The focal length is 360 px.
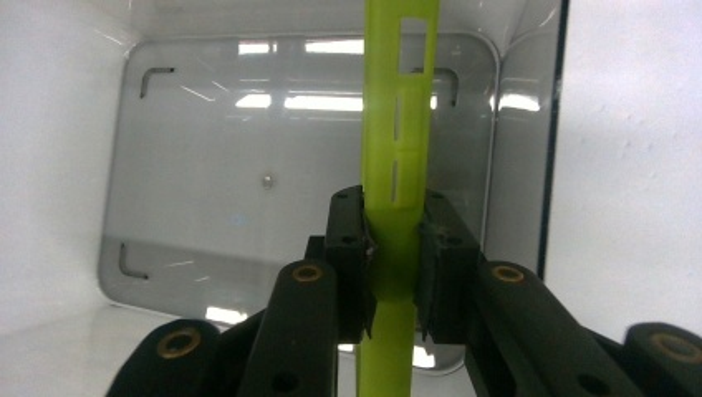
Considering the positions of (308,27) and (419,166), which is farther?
(308,27)

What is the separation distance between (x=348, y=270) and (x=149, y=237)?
0.18 m

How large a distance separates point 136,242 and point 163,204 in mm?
30

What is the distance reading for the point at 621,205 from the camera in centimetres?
15.3

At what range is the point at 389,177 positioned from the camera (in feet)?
0.28

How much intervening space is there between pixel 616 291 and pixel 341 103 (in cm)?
15.2

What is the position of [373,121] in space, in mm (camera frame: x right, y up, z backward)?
(5, 17, -82)

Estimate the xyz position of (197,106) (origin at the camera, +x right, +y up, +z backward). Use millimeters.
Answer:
(-90, 54, -211)

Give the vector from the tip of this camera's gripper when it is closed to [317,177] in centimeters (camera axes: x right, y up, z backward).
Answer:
(-2.6, 1.7, -7.7)

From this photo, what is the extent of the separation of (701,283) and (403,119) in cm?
15.4

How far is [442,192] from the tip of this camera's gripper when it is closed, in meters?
0.07

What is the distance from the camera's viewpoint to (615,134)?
0.15 m

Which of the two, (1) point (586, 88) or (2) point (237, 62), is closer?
(1) point (586, 88)

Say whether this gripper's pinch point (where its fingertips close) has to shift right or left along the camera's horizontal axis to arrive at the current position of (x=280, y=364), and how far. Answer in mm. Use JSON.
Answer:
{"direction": "left", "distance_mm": 19}

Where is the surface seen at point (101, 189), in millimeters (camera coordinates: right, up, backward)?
(-158, 5, -227)

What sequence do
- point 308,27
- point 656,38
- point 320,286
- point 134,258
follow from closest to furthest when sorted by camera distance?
point 320,286, point 656,38, point 308,27, point 134,258

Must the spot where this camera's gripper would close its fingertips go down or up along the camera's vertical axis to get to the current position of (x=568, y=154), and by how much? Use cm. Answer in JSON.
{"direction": "up", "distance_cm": 2.6}

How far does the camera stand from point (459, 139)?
17.2 cm

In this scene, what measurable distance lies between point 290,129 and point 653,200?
17.0 cm

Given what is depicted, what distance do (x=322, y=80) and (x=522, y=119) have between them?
10.1 centimetres

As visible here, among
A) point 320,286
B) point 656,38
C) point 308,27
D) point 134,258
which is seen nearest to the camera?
point 320,286

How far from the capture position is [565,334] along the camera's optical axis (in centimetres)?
5.5

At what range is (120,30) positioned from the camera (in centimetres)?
23.0

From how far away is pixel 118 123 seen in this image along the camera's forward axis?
0.23m

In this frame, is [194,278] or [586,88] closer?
[586,88]

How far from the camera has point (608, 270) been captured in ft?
0.50

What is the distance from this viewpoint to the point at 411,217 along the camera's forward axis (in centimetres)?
8.7
